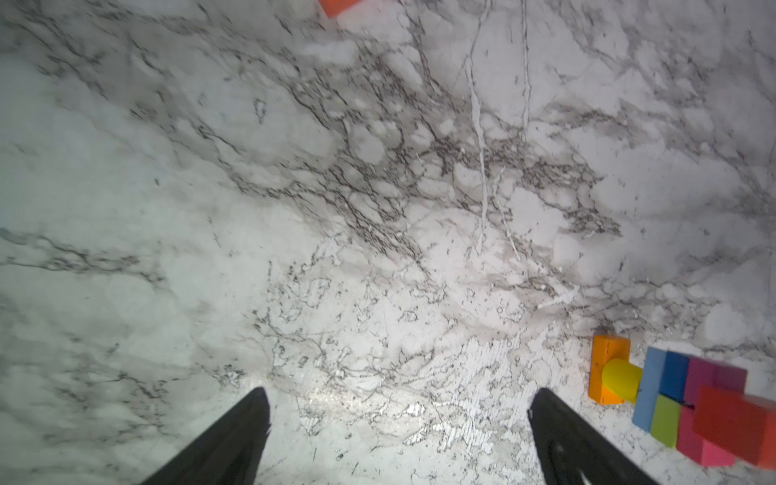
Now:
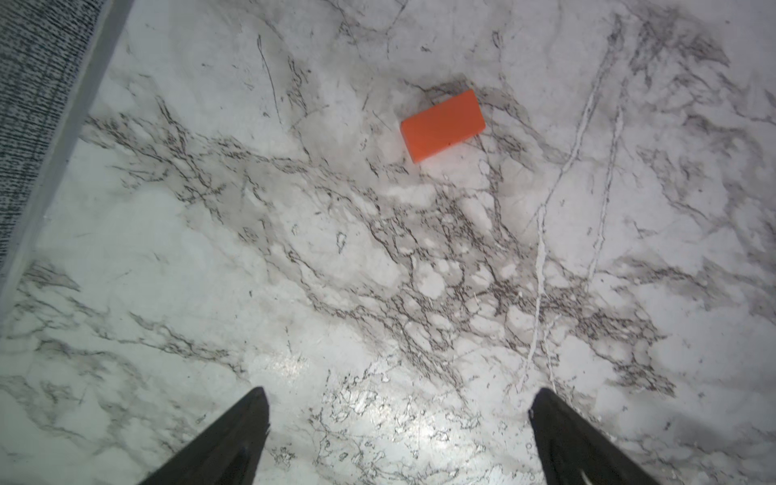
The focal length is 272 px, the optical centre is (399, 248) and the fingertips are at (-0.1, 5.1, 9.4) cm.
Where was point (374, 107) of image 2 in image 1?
out of view
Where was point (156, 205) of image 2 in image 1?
[12, 83]
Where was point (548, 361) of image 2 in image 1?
[502, 217]
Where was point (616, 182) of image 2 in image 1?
[531, 30]
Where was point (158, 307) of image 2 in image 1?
[31, 213]
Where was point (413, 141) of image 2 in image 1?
out of view
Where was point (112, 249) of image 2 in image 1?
out of view
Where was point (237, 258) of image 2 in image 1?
[132, 141]
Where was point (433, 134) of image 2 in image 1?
out of view
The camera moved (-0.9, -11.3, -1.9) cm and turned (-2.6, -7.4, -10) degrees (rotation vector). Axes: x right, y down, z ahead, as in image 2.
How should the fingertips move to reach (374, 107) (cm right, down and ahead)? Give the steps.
Match in image 1: out of view, so can't triangulate
Depth ≈ 21.7 cm
Right of the camera ≈ -2.0 cm
Down from the camera ≈ -10.6 cm
Offset = (right, down, depth) - fingertips = (-2.0, -10.6, 21.7) - (-0.1, 5.1, 9.4) = (-1.9, -15.7, 12.3) cm
Would closing now pinch that exact spot? no
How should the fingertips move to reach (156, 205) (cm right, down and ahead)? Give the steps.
Match in image 1: (12, 83)
Lens distortion: small
Without the rotation = (12, 83) rotated by (2.6, 7.4, 10) degrees = (122, 37)
Parallax in y = 37 - 205 = -168 px
Pixels from centre = 37 - 248 = -211 px
Depth = (focal length × move down - pixels from centre × move ahead) / parallax = (272 × (-11.3) - (-211) × (-1.9)) / (-168) = (-3073.6 - 400.9) / (-168) = -3474.5 / (-168) = 20.7 cm
Right of the camera ≈ -18.6 cm
Down from the camera ≈ -3.1 cm
Offset = (right, down, depth) - fingertips = (-18.6, -3.1, 20.7) - (-0.1, 5.1, 9.4) = (-18.5, -8.2, 11.3) cm
Would closing now pinch that exact spot? no
